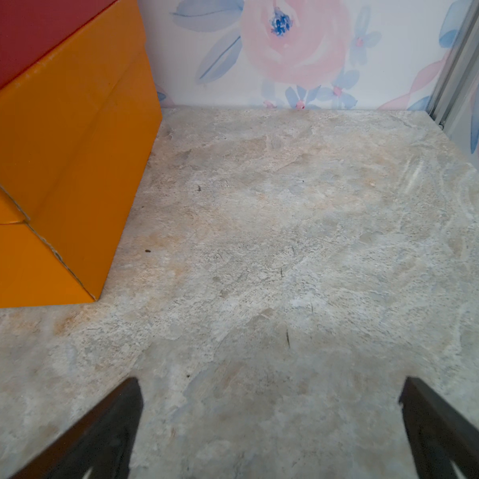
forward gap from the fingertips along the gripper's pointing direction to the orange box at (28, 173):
6.4 centimetres
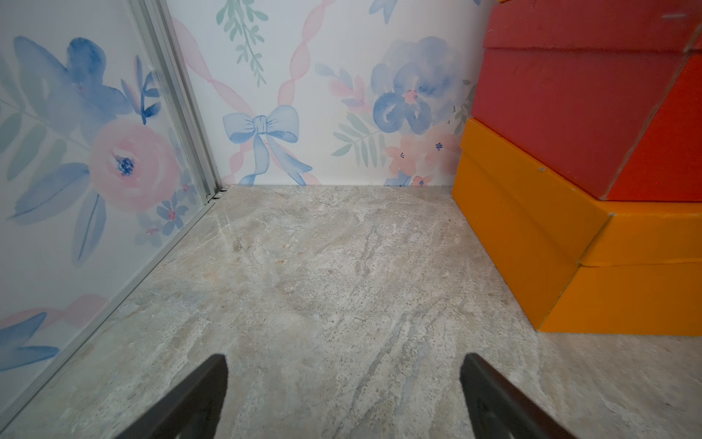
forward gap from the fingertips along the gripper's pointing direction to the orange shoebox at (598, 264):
8.0 centimetres
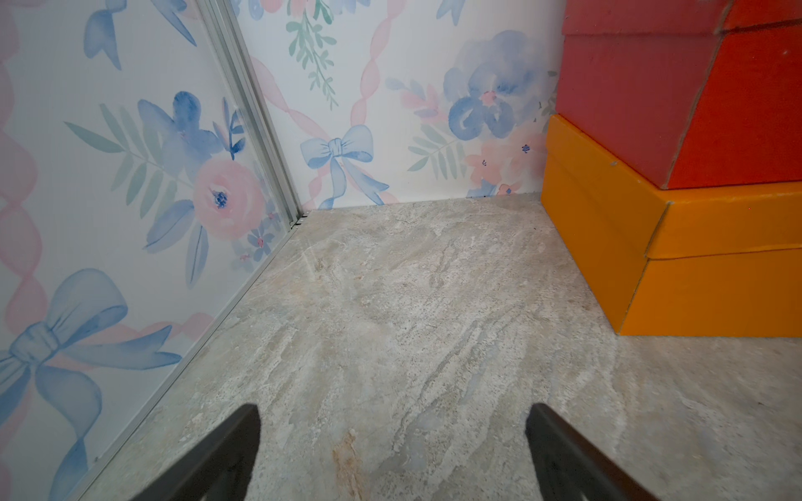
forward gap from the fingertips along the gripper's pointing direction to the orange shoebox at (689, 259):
10.7 centimetres
